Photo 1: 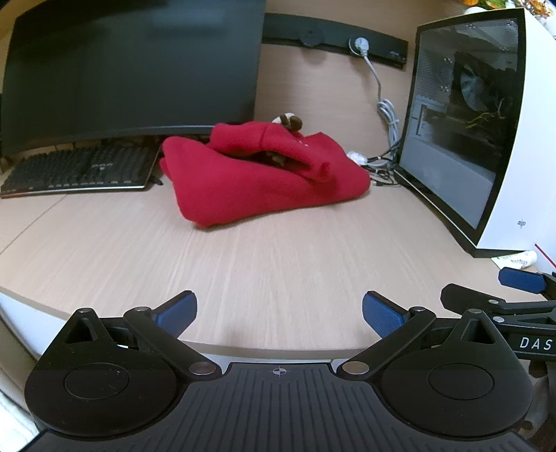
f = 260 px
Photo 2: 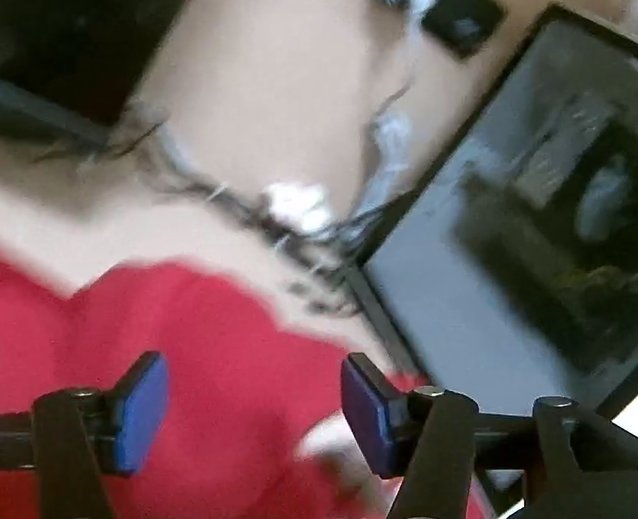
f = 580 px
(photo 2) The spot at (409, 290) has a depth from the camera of 0.632m.
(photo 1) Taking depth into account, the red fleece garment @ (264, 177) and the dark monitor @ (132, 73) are 0.334m apart.
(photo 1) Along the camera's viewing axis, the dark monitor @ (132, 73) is 0.368m out.
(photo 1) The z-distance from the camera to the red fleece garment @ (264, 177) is 0.355m.
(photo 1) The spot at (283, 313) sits 0.230m from the camera.
